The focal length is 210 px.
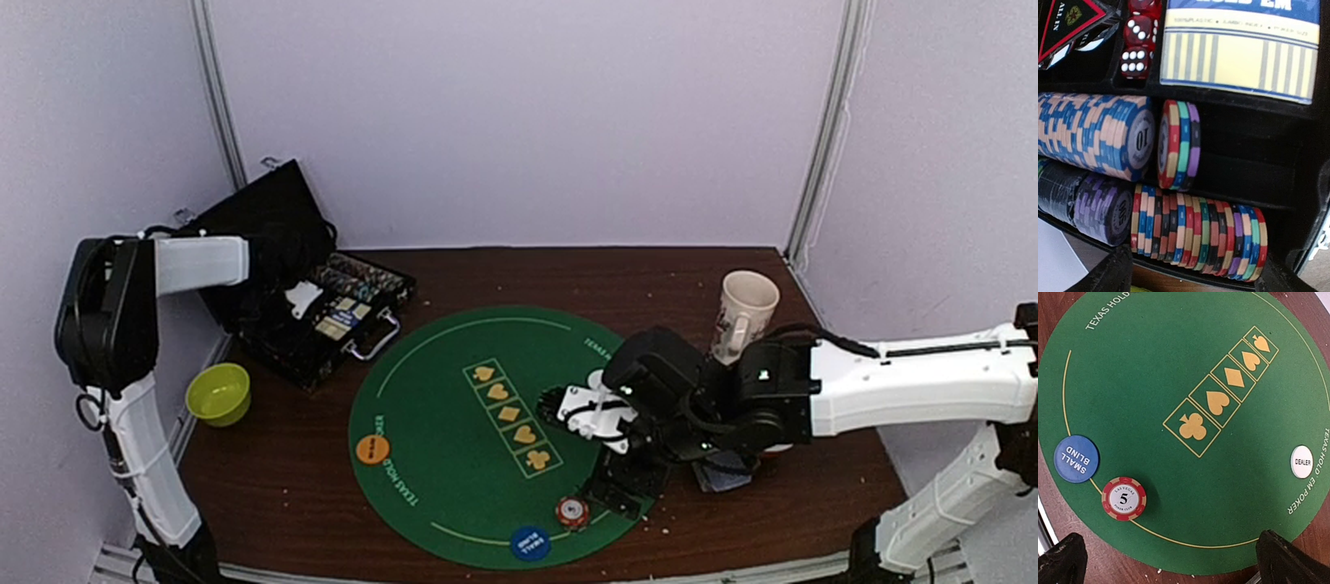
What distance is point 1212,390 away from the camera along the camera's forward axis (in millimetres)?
244

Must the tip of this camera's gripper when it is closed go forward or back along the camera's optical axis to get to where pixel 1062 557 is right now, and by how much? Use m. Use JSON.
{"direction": "back", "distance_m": 0.026}

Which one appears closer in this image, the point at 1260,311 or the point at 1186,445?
the point at 1186,445

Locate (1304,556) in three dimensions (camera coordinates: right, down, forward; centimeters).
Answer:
(4.9, 4.7, 6.4)

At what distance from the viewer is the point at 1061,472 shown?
0.181 metres

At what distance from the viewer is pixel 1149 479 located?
20.9 cm

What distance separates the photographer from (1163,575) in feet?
0.646

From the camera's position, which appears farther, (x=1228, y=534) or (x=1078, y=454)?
(x=1228, y=534)

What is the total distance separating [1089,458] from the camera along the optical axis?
0.629 ft

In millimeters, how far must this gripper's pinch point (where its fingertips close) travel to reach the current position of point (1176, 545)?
130

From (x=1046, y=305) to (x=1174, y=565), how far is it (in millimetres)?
379

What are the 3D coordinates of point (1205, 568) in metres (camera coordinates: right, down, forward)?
(0.028, 0.153, 0.209)

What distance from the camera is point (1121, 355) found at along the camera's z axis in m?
0.220

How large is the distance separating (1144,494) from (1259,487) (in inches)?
5.75

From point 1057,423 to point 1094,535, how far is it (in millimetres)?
125

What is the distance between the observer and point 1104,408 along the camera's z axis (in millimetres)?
206

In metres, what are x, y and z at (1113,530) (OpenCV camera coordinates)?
(-0.072, 0.097, 0.191)

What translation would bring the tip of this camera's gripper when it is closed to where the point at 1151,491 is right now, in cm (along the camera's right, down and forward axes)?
(-2.8, 0.1, 11.5)

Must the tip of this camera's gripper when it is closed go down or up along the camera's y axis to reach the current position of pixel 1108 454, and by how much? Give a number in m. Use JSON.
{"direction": "up", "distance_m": 0.038}

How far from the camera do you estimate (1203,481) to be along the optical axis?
0.224m

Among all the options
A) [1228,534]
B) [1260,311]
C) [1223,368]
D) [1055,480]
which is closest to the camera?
[1055,480]

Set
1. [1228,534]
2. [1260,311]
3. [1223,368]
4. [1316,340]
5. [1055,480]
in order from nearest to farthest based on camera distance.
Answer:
[1055,480], [1228,534], [1223,368], [1260,311], [1316,340]

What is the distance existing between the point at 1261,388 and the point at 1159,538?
228mm

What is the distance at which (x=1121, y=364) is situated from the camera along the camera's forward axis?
218 mm

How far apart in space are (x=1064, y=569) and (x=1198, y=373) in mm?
233

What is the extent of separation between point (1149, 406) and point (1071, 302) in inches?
7.62

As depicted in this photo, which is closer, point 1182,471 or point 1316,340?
point 1182,471
